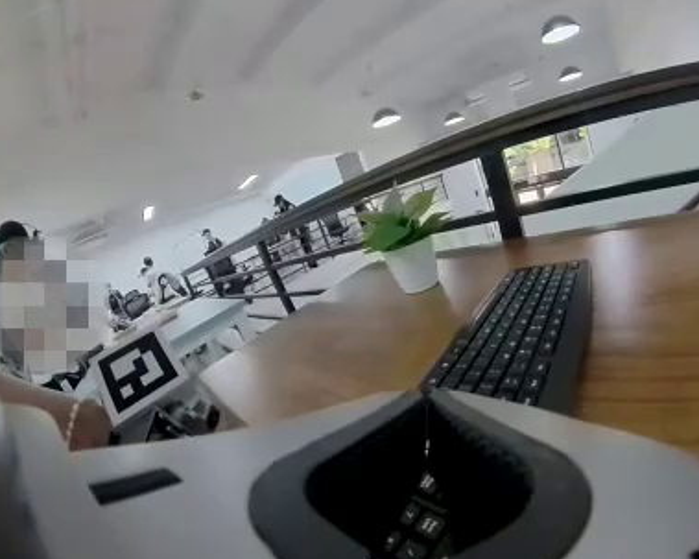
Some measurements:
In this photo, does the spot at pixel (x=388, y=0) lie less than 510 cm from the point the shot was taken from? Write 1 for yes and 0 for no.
1
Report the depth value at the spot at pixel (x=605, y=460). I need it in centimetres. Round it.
4
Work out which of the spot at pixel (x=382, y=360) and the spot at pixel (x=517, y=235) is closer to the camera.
spot at pixel (x=382, y=360)
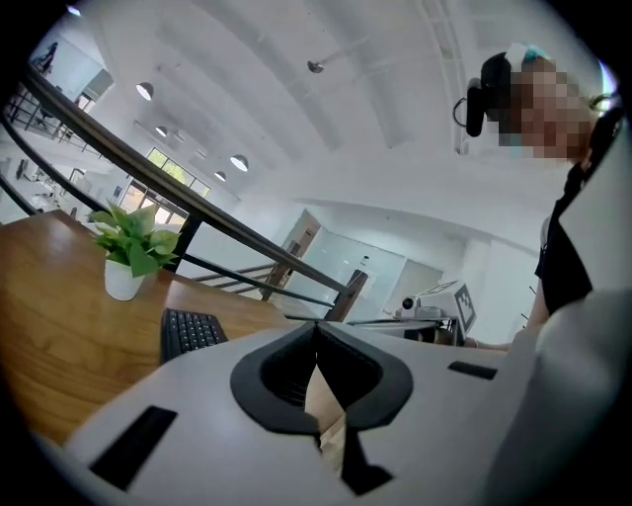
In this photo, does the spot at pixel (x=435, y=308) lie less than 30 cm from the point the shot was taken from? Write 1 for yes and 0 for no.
1
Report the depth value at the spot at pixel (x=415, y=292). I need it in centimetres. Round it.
287
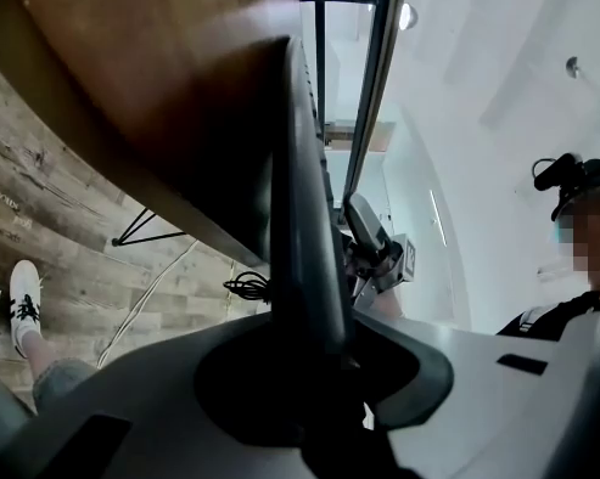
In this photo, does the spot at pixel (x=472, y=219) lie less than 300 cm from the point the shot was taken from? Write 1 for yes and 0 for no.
1
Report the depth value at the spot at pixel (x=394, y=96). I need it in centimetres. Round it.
242
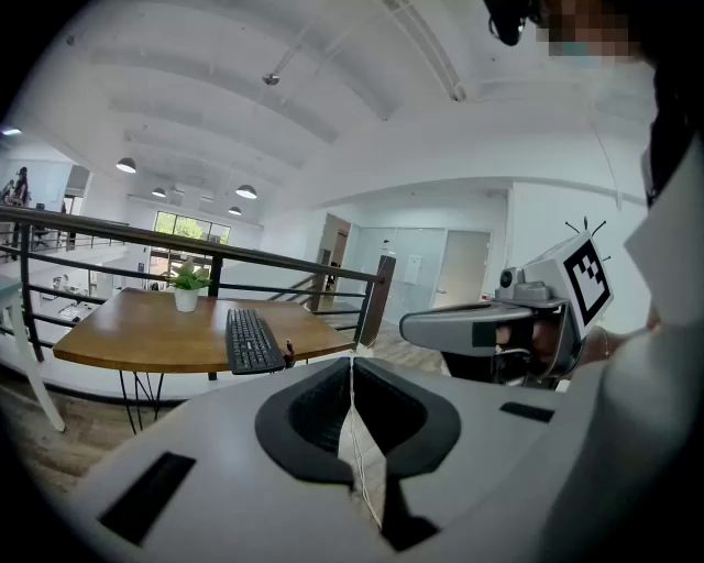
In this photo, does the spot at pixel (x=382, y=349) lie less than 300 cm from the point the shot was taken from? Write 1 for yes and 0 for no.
1
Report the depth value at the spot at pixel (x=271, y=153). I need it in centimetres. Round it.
336
